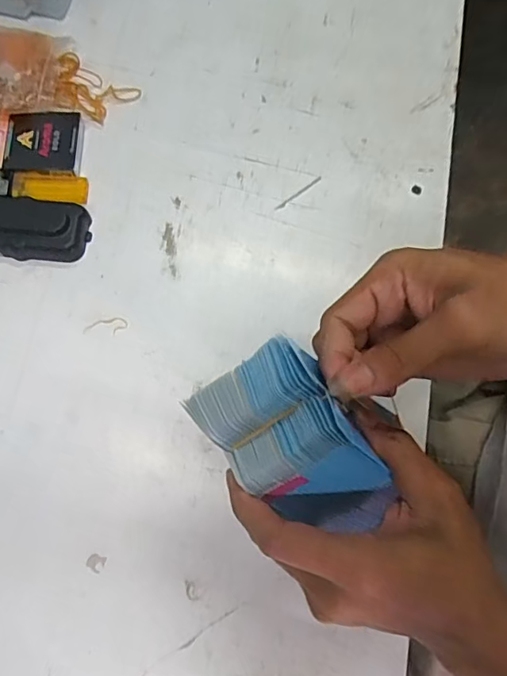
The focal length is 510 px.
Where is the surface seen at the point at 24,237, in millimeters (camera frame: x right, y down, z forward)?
(-191, -83, 411)

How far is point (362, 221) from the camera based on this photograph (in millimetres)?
465

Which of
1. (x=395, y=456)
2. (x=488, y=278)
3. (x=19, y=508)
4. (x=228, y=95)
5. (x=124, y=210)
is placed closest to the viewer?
(x=488, y=278)

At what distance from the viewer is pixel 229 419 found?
26.1cm

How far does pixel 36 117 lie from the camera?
447 mm

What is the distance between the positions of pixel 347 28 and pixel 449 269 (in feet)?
1.284

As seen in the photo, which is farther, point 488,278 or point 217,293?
point 217,293

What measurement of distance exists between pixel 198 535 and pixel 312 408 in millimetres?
179

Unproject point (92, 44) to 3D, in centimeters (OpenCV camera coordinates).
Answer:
(-15.9, -28.5, 50.0)

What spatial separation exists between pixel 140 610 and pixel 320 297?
0.283 m

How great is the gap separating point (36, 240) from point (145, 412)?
0.562 ft

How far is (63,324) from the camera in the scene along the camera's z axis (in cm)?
41.1

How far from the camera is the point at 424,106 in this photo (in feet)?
1.666

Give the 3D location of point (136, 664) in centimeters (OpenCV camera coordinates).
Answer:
(-8.2, 22.9, 33.7)

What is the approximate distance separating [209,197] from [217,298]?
96 mm

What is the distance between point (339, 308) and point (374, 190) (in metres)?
0.241

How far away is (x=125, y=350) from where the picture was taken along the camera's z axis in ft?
1.344

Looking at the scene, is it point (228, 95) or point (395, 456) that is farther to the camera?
point (228, 95)

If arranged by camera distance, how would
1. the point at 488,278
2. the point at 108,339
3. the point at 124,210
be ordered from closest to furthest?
the point at 488,278
the point at 108,339
the point at 124,210

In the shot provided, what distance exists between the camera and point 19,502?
1.194 feet

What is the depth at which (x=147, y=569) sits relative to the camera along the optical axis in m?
0.360

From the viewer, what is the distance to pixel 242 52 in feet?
1.687
